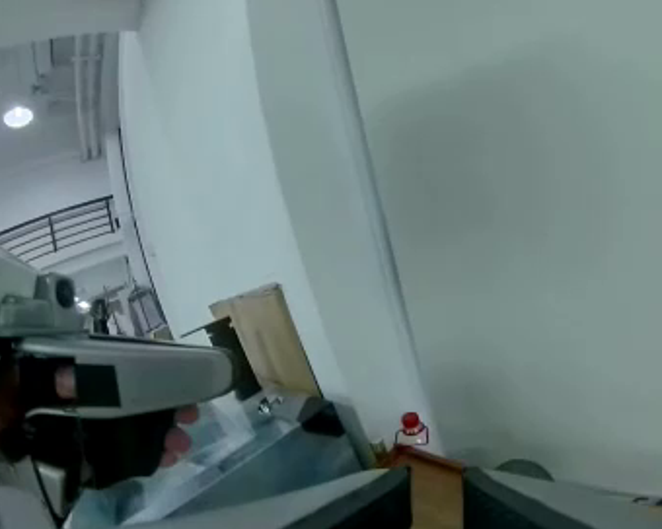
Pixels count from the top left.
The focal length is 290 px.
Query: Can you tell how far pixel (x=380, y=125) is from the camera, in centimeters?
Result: 51.9 cm
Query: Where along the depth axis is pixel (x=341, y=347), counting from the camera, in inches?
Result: 19.0 in
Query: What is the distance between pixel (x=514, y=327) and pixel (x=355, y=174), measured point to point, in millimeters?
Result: 395 mm
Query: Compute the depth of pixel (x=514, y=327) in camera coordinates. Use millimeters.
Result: 384 mm
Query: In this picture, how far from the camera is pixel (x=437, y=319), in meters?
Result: 0.492 m
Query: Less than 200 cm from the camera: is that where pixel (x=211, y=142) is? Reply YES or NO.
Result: YES
